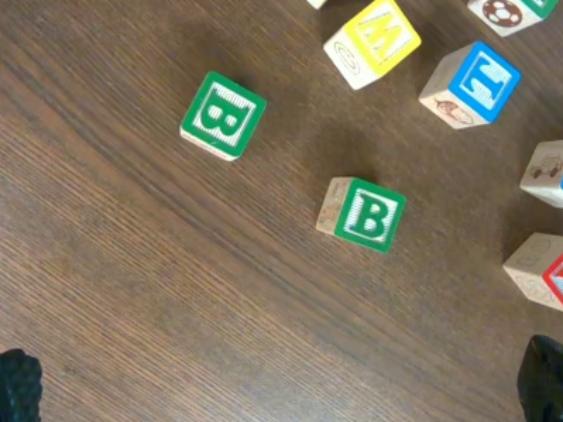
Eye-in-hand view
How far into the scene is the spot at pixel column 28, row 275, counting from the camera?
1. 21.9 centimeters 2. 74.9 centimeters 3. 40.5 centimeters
1
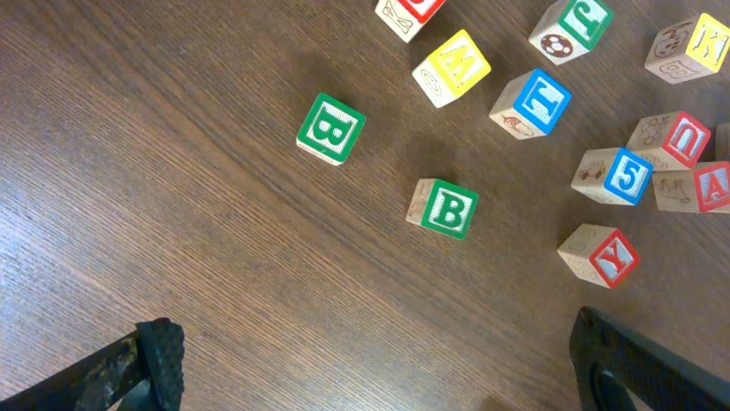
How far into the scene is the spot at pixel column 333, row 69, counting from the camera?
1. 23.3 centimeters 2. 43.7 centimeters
1
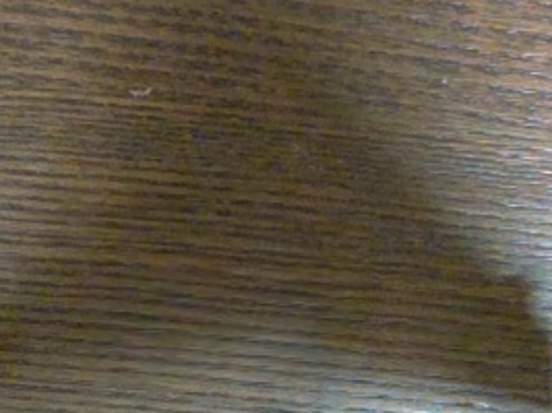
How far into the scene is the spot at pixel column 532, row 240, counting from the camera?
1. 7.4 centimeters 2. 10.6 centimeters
2
